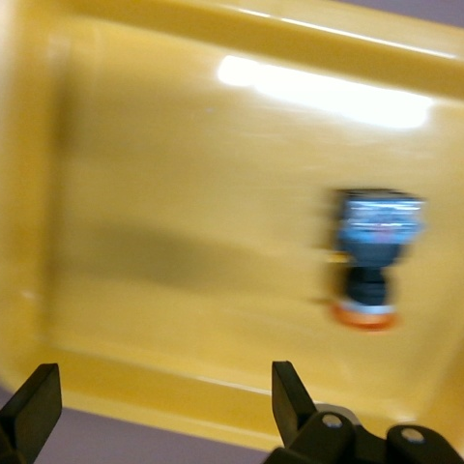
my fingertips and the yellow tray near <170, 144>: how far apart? 12.1 centimetres
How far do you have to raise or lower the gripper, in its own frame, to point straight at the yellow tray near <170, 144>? up by 10.4 centimetres
